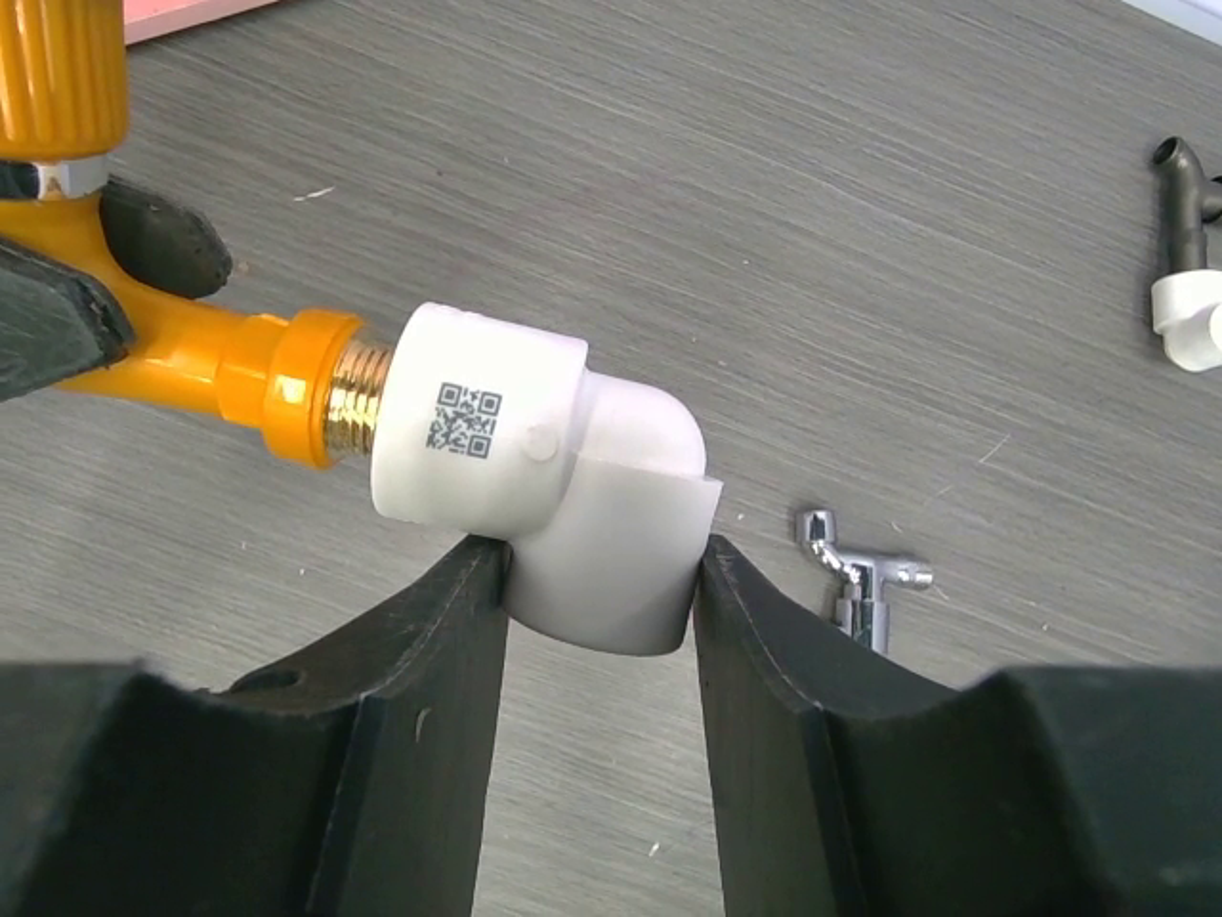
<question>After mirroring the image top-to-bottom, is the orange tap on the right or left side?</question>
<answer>left</answer>
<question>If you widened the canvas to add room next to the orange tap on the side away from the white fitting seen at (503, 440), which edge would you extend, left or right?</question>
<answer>left</answer>
